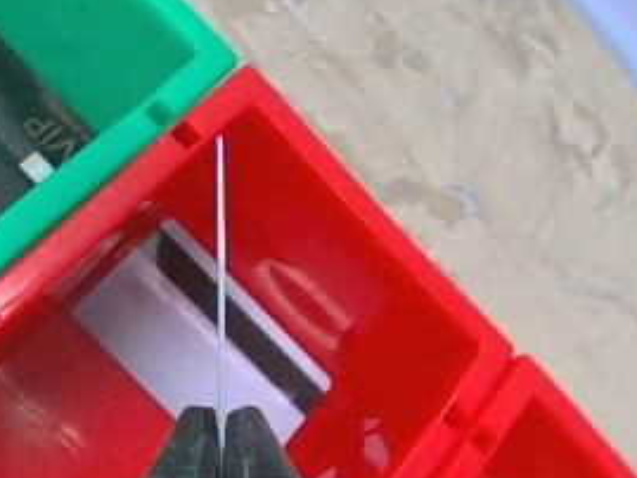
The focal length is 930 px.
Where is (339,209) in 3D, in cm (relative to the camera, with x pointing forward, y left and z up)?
(27.8, -0.6, 0.8)

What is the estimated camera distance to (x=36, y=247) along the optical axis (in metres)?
0.226

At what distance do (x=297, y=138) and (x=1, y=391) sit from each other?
0.120 m

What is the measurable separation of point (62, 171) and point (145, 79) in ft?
0.214

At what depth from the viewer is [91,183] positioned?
241 mm

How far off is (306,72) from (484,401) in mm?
175

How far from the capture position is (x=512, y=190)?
0.425 metres

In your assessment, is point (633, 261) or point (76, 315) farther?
point (633, 261)

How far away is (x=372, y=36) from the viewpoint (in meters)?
0.419

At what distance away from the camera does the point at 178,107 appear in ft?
0.863

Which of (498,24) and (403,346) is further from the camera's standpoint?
(498,24)

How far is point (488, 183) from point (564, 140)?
5.6cm

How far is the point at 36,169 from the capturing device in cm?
31.3

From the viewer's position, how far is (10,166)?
309 millimetres

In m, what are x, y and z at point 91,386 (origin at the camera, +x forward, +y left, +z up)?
(0.296, 0.074, -0.048)

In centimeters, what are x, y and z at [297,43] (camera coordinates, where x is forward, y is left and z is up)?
(39.7, 1.0, 8.0)

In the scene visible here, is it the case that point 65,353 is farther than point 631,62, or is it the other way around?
point 631,62

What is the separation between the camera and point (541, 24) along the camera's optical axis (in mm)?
475

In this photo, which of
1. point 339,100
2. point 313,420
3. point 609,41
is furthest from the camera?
point 609,41

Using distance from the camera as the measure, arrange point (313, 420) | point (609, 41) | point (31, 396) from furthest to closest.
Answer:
point (609, 41)
point (313, 420)
point (31, 396)

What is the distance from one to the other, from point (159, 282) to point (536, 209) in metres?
0.188

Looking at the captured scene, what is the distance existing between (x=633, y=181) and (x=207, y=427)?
37.7 cm

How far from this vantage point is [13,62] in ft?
1.058
